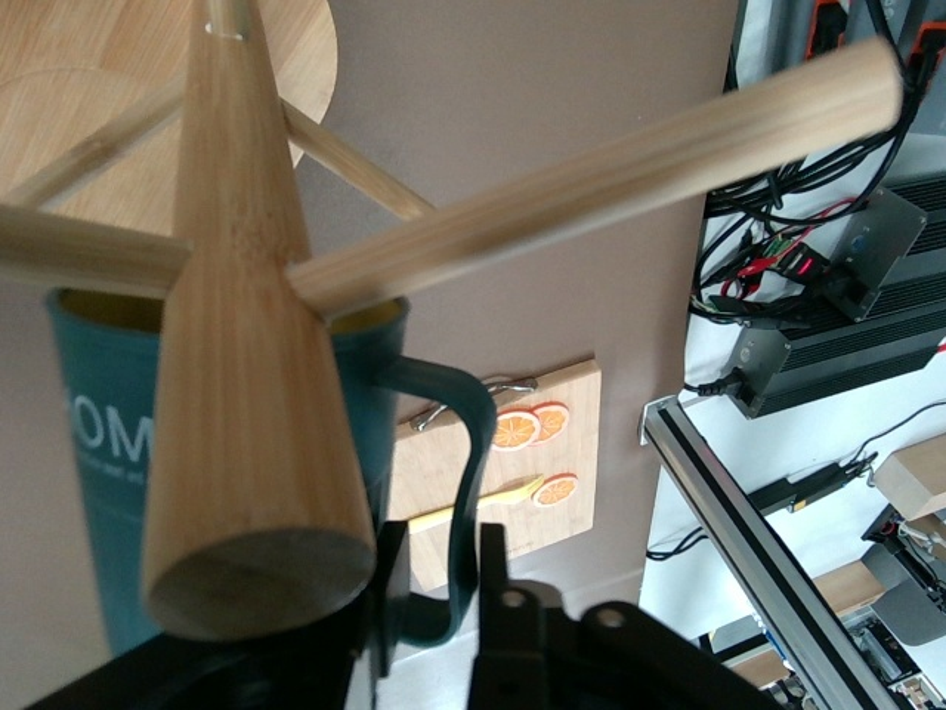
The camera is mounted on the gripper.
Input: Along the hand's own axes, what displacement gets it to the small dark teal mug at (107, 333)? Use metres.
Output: 0.061 meters left; 0.072 meters up; 0.048 meters back
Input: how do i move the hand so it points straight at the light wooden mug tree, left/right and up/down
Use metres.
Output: 0.018 meters left; 0.047 meters up
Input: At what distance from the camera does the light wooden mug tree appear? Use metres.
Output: about 0.075 meters
